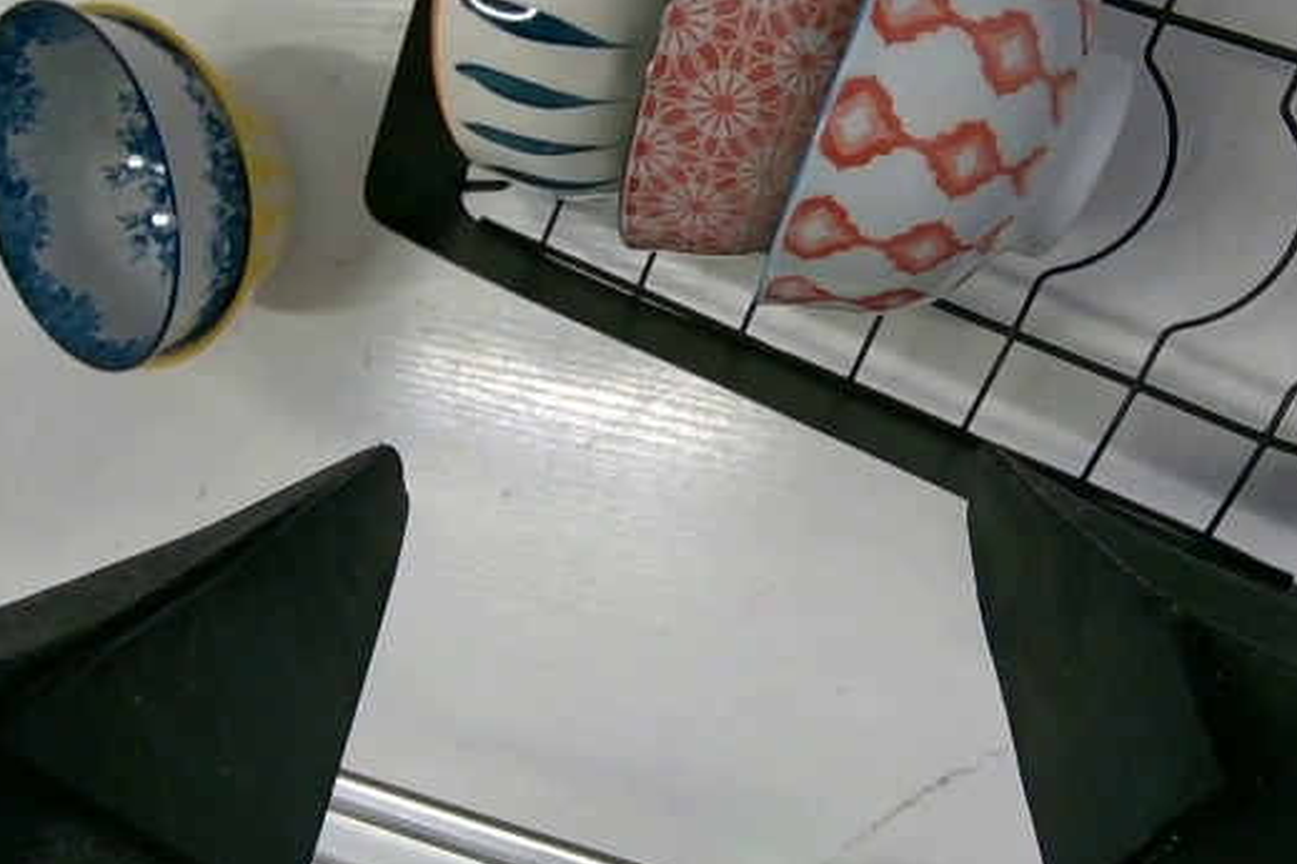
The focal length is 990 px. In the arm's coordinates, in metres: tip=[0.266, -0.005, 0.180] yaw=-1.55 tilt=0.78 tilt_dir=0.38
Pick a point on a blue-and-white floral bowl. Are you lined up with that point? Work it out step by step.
Blue-and-white floral bowl: at (108, 181)
Going straight down, the gripper lands at: (878, 331)
Error right in the picture ~ -0.284 m
Error up in the picture ~ 0.046 m
Picture right, in the arm's axes = (cos(yaw), sin(yaw)) = (cos(-1.55), sin(-1.55)) = (0.021, -1.000)
Picture up, in the arm's axes = (-sin(yaw), cos(yaw)) = (1.000, 0.021)
Move = error right * picture right + error up * picture up = -0.284 * (0.021, -1.000) + 0.046 * (1.000, 0.021) = (0.040, 0.285) m
Goal = tip + move = (0.266, -0.005) + (0.040, 0.285) = (0.306, 0.280) m
Length of the move = sqrt(0.040**2 + 0.285**2) = 0.288 m
Lined up (within 0.02 m)? 0.288 >= 0.02, so no
